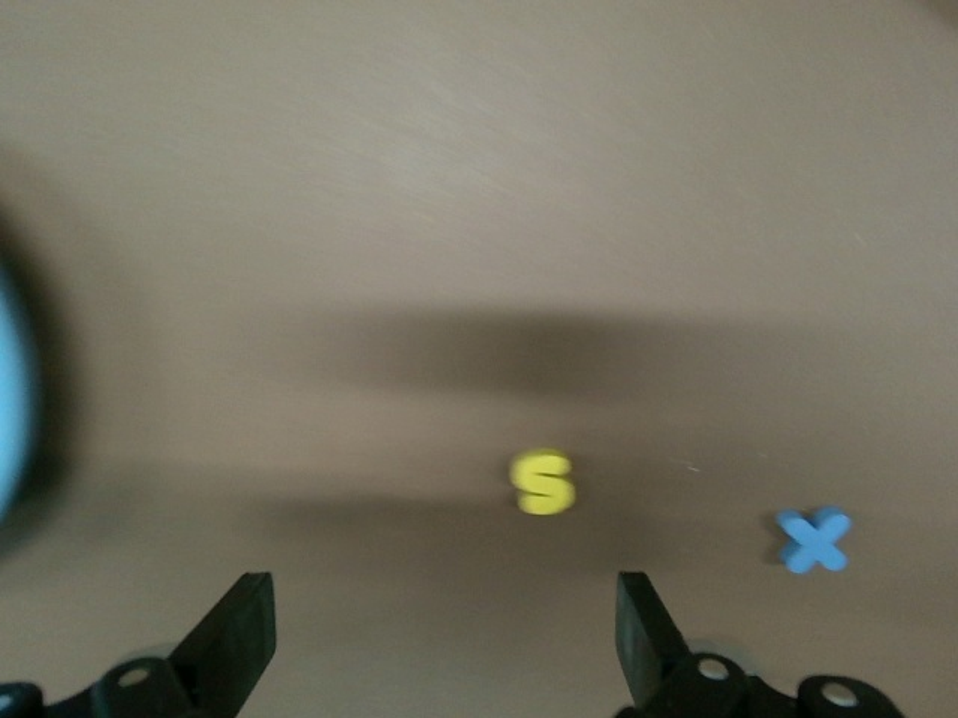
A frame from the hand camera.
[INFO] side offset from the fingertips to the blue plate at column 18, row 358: 15.4 cm to the left
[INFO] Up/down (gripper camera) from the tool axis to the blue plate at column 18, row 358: up
